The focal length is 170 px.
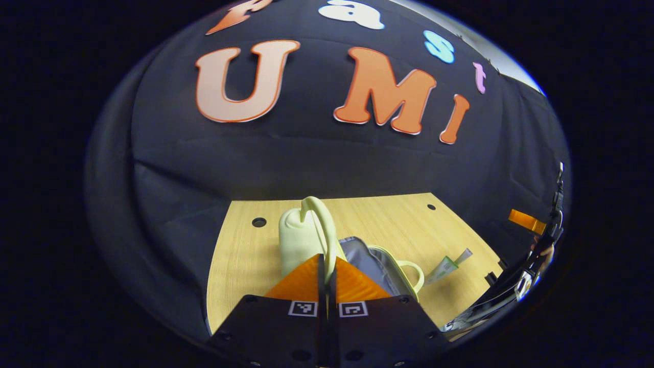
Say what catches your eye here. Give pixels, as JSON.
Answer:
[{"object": "lid", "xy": [299, 240]}, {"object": "looped handle", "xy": [415, 273]}, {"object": "wooden table", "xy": [240, 266]}]

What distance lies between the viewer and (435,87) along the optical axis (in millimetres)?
345
